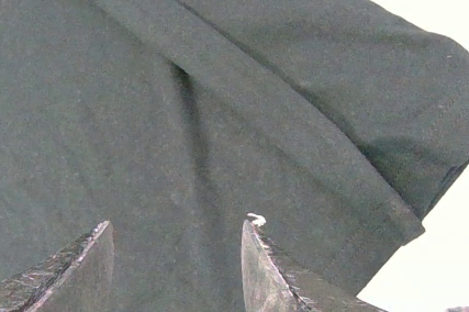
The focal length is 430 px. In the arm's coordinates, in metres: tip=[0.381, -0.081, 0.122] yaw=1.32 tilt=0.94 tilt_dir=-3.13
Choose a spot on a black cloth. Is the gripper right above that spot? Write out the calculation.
Black cloth: at (44, 78)
Where the gripper would land: (245, 215)
Gap right in the picture ≈ -0.141 m
Gap up in the picture ≈ 0.092 m
Picture right, in the arm's axes = (cos(yaw), sin(yaw)) = (cos(1.32), sin(1.32)) = (0.248, 0.969)
Picture up, in the arm's axes = (-sin(yaw), cos(yaw)) = (-0.969, 0.248)
Move = gap right × picture right + gap up × picture up = -0.141 × (0.248, 0.969) + 0.092 × (-0.969, 0.248) = (-0.124, -0.114) m
New position = tip + move = (0.381, -0.081) + (-0.124, -0.114) = (0.257, -0.195) m
Length of the move = √((-0.124)² + (-0.114)²) = 0.168 m
Lined up (within 0.02 m)? 0.168 ≥ 0.02, so no
